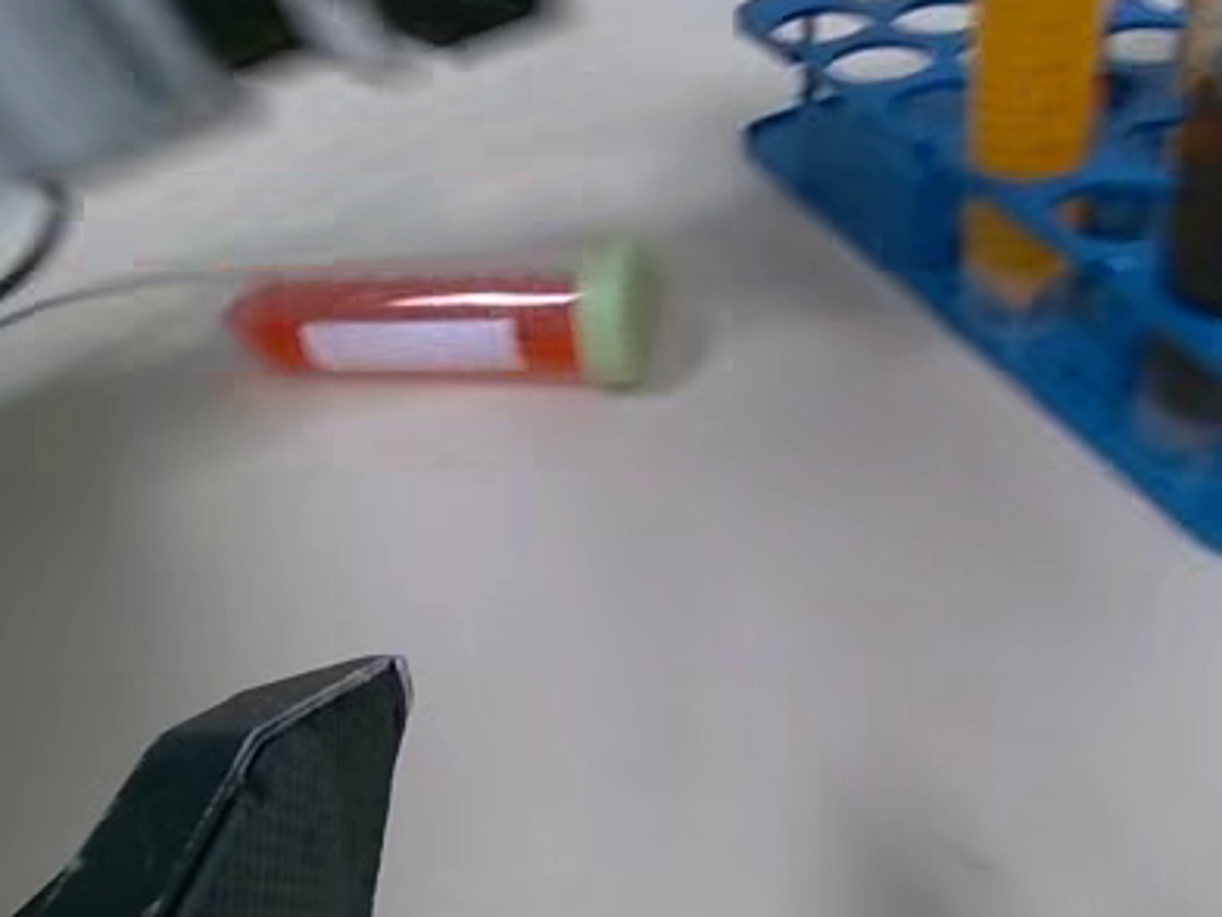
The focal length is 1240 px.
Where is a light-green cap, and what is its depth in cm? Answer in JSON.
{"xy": [618, 276], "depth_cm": 28.5}
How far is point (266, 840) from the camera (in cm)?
7.2
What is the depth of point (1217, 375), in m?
0.24
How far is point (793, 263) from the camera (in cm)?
33.4
